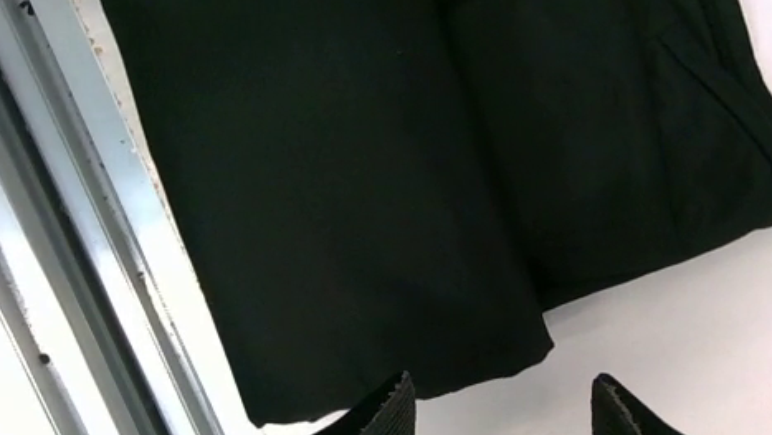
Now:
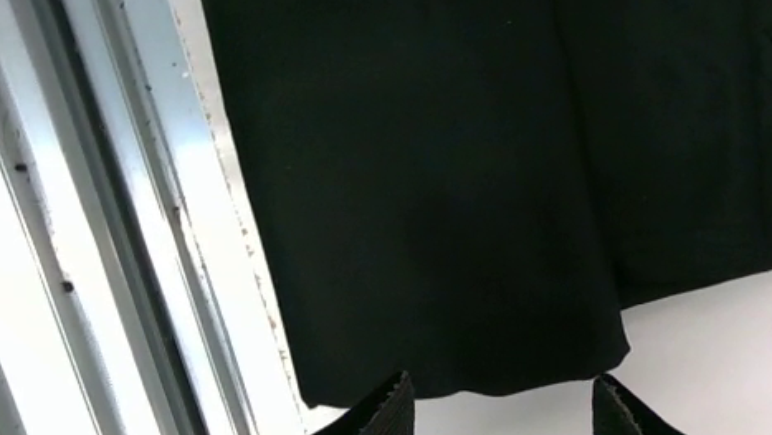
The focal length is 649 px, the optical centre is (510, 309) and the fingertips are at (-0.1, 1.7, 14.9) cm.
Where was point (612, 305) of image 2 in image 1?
[532, 307]
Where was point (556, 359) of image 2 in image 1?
[481, 360]
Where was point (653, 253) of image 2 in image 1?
[569, 255]
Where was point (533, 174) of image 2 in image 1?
[442, 196]
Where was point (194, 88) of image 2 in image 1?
[141, 162]
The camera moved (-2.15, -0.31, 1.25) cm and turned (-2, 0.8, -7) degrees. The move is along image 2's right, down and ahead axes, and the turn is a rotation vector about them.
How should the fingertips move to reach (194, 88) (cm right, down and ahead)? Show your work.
Match in image 1: (141, 162)
Lens distortion: small
Corrected for the turn = (141, 162) rotated by (2, -0.8, 7) degrees = (148, 91)
Shift in x = 148 - 194 = -46 px
Pixels from centre = 148 - 510 = -362 px
Depth = (focal length * move right - pixels from centre * move ahead) / shift = (649 * (-2.15) - (-362) * 1.25) / (-46) = (-1395.35 - (-452.5)) / (-46) = -942.85 / (-46) = 20.5 cm
Right of the camera ~ -10.2 cm
Down from the camera ~ -7.1 cm
Offset = (right, down, depth) - fingertips = (-10.2, -7.1, 20.5) - (-0.1, 1.7, 14.9) = (-10.1, -8.8, 5.6) cm
If I closed now, would that point be between the fingertips? no
